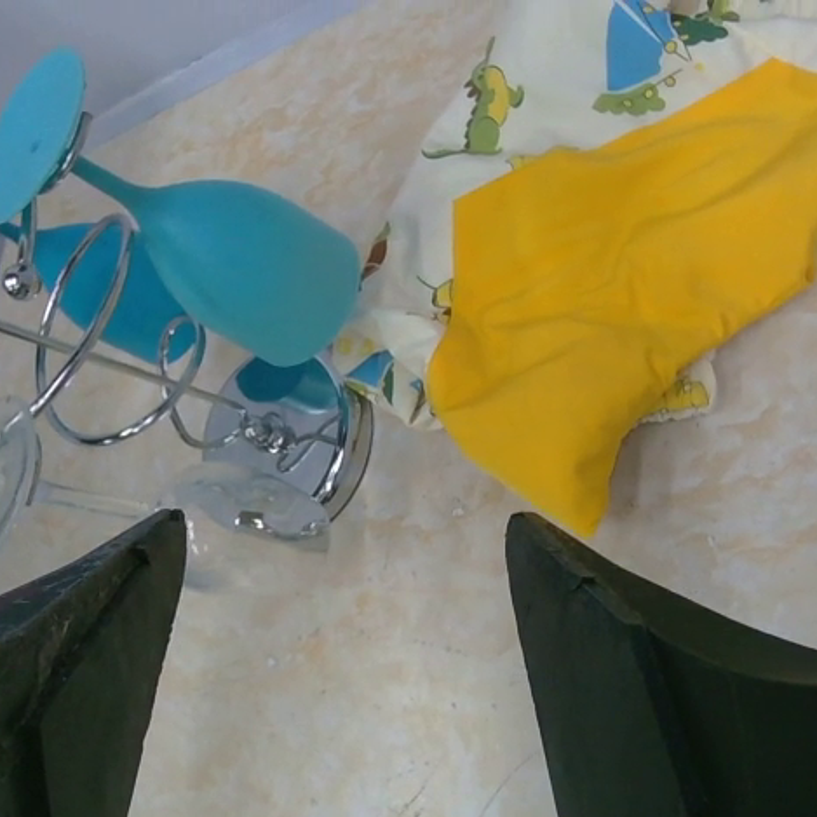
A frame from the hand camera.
In a left-to-right mirrored copy of this picture, which half holds the yellow cloth at (x=610, y=262): left or right? Format: JSON
Answer: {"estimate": "left"}
If this photo were flipped horizontally, which side would the dinosaur-print cloth at (x=570, y=74) be on, right or left? Format: JSON
Answer: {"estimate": "left"}
